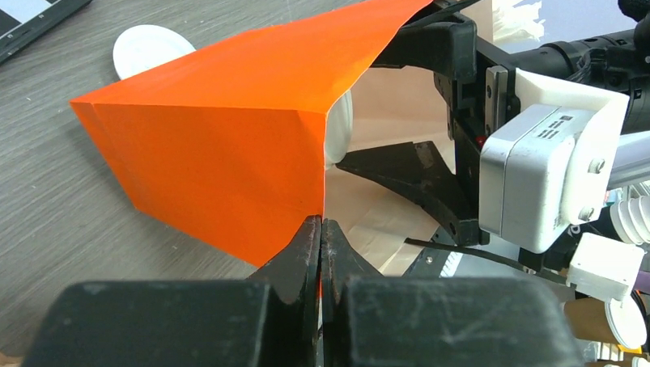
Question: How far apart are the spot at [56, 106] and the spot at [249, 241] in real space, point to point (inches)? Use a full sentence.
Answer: The 3D distance between the spot at [56, 106] and the spot at [249, 241] comes to 10.6 inches.

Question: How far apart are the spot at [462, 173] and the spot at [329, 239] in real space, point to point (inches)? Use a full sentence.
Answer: The 3D distance between the spot at [462, 173] and the spot at [329, 239] comes to 5.0 inches.

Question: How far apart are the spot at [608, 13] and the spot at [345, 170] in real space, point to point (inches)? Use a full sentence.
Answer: The 3D distance between the spot at [608, 13] and the spot at [345, 170] comes to 24.0 inches.

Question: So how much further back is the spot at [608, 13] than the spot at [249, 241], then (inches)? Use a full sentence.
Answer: Along the viewing axis, the spot at [608, 13] lies beyond the spot at [249, 241] by 14.5 inches.

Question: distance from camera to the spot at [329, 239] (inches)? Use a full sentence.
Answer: The spot at [329, 239] has a depth from the camera of 4.4 inches.

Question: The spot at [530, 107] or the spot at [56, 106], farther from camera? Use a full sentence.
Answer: Looking at the spot at [530, 107] and the spot at [56, 106], the one further back is the spot at [56, 106].

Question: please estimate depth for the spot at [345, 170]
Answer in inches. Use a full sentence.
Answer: The estimated depth of the spot at [345, 170] from the camera is 10.4 inches.

